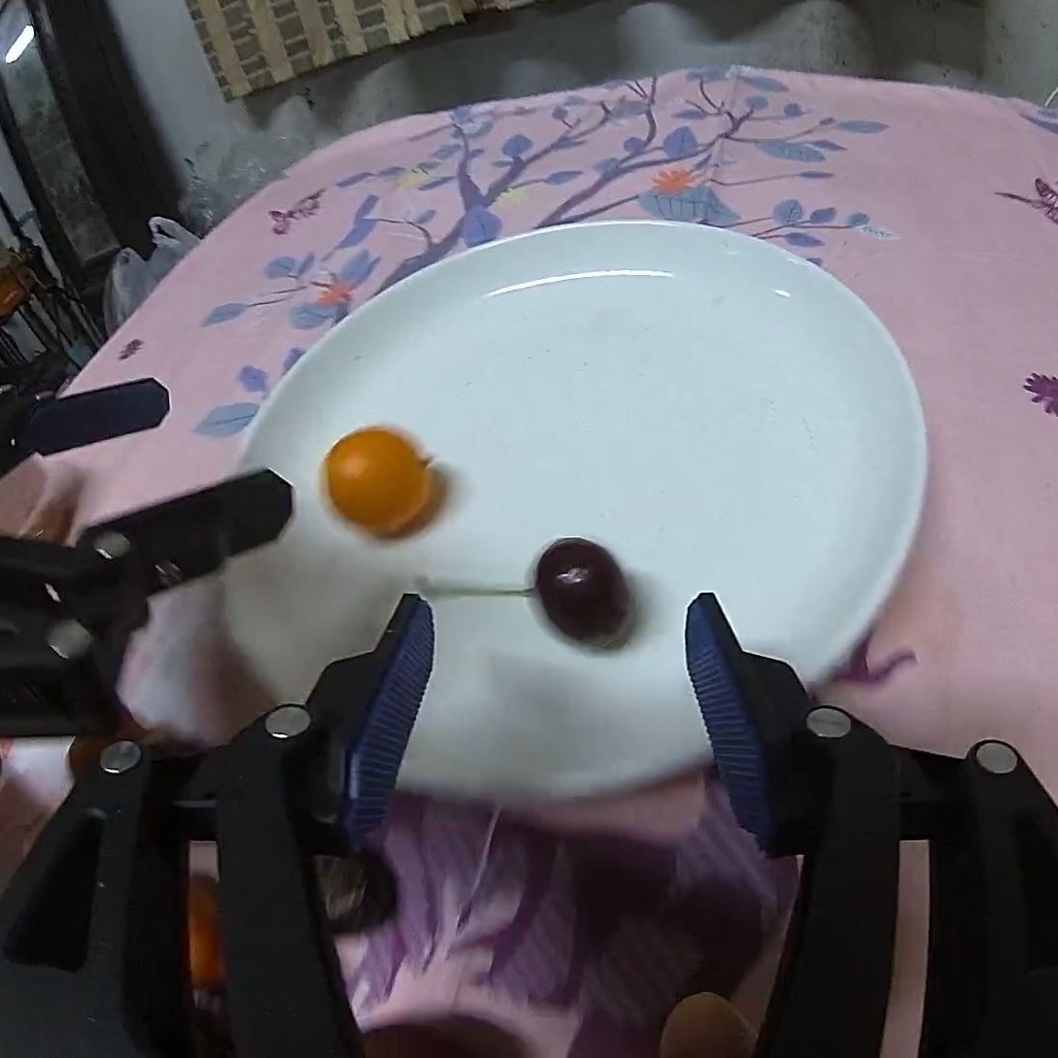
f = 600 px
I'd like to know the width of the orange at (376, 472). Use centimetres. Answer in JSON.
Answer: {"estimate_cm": 3.9}
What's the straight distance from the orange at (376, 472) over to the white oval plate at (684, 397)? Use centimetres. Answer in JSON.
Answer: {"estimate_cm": 11.7}
